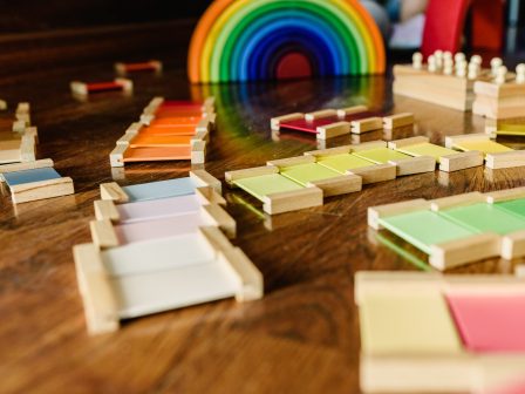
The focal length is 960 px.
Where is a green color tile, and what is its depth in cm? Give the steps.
Position in the image: (424, 229)
Endpoints: (380, 223), (474, 233)
Size in the image = sqrt((474 - 380)**2 + (233 - 223)**2) = 95 px
Real size ~ 5.8 cm
Distance = focal length * real size / size in the image = 960 * 5.8 / 95 = 58.6 cm
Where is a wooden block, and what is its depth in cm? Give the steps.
Position in the image: (395, 284)
Endpoints: (354, 286), (444, 280)
Size in the image = sqrt((444 - 354)**2 + (286 - 280)**2) = 90 px
Real size ~ 4.8 cm
Distance = focal length * real size / size in the image = 960 * 4.8 / 90 = 51.2 cm
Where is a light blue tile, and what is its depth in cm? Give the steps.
Position in the image: (159, 189)
Endpoints: (127, 194), (193, 185)
Size in the image = sqrt((193 - 127)**2 + (194 - 185)**2) = 67 px
Real size ~ 4.7 cm
Distance = focal length * real size / size in the image = 960 * 4.7 / 67 = 67.3 cm
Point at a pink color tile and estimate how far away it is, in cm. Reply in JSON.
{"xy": [503, 324], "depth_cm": 49.2}
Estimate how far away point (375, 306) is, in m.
0.501
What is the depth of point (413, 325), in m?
0.486
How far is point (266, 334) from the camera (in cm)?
49.9
